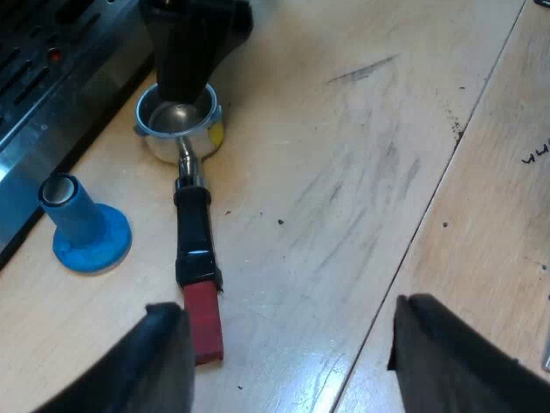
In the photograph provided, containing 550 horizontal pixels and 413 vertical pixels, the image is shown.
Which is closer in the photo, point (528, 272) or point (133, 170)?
point (528, 272)

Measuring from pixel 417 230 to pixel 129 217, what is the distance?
0.203m

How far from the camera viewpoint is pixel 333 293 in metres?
0.348

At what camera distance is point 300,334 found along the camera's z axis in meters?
0.334

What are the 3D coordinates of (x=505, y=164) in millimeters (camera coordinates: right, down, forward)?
(171, -31, 395)

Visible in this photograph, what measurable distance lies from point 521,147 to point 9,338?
38.2 cm

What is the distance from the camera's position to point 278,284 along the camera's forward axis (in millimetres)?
352

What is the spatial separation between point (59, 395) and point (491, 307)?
31.4 cm

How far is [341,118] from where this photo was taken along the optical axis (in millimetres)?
420

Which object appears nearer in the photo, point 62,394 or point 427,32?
point 62,394

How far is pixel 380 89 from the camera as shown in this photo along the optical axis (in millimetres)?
434

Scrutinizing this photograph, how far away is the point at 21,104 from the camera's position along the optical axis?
1.186ft

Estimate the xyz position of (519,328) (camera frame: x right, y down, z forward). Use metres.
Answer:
(0.154, 0.077, 0.333)

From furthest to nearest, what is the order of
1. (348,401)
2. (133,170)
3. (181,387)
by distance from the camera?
(133,170), (348,401), (181,387)

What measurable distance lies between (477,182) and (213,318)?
0.705 ft

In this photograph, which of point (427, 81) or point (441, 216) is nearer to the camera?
point (441, 216)

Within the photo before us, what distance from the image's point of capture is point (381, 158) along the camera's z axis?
1.315 feet

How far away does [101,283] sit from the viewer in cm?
35.4

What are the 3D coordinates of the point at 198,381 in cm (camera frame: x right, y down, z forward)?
(-4.6, 10.6, 32.1)

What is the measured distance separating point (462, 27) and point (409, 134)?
0.423ft

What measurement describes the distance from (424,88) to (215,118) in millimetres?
176

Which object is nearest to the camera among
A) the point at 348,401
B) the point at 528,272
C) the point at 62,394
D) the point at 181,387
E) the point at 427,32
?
the point at 62,394

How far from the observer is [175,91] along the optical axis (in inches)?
12.03
